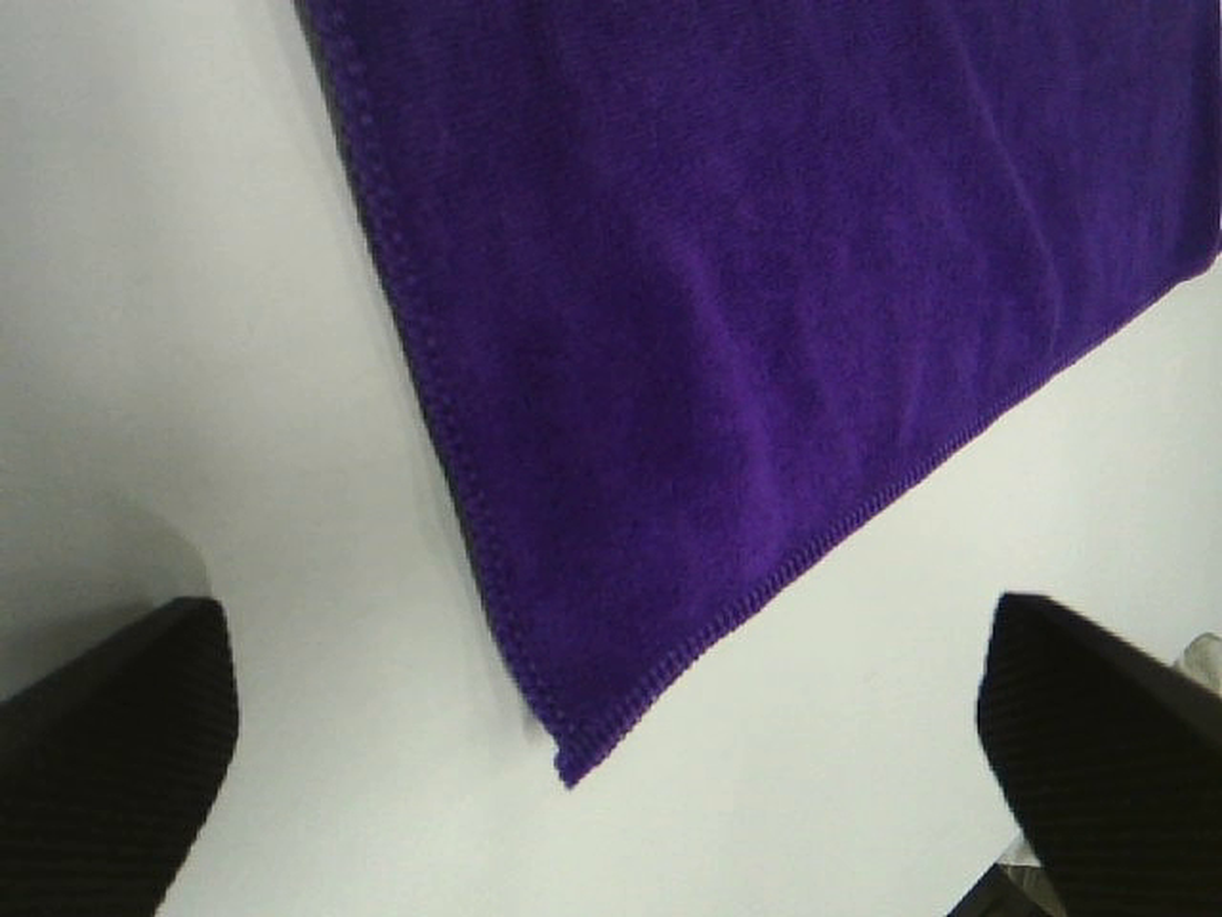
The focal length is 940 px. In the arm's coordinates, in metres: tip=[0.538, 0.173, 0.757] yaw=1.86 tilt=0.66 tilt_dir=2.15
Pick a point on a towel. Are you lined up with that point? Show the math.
Towel: at (722, 258)
Where the gripper would land if lowered vertically: (475, 586)
Gap right in the image ~ 0.056 m
Gap up in the image ~ 0.050 m
Image right, in the arm's axes = (cos(yaw), sin(yaw)) = (cos(1.86), sin(1.86)) = (-0.285, 0.958)
Image up, in the arm's axes = (-sin(yaw), cos(yaw)) = (-0.958, -0.285)
Move = gap right * image right + gap up * image up = 0.056 * (-0.285, 0.958) + 0.050 * (-0.958, -0.285) = (-0.064, 0.039) m
New position = tip + move = (0.538, 0.173) + (-0.064, 0.039) = (0.474, 0.212) m
Length of the move = sqrt((-0.064)**2 + 0.039**2) = 0.075 m
Lined up (within 0.02 m)? 0.075 >= 0.02, so no
